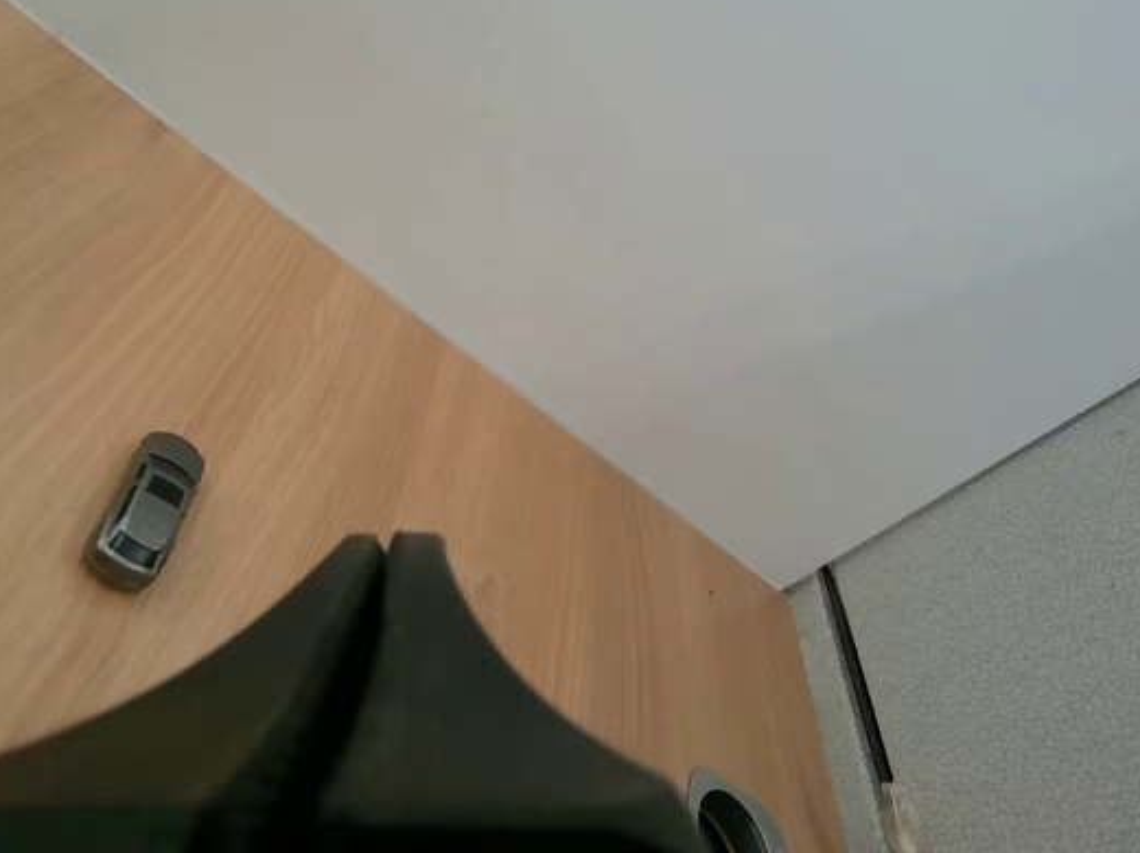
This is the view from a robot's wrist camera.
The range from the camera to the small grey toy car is 290 millimeters.
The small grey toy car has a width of 24 millimeters.
